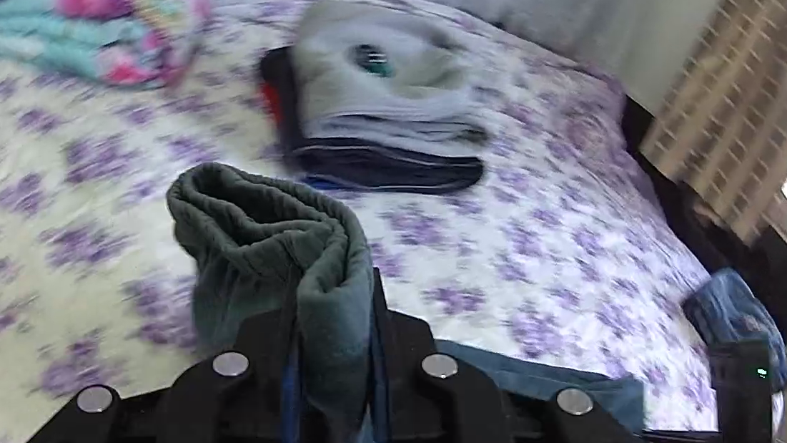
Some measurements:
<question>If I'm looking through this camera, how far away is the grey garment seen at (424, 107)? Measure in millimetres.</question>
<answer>Looks like 438 millimetres.</answer>
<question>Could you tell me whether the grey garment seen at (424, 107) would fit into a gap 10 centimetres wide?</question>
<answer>No</answer>
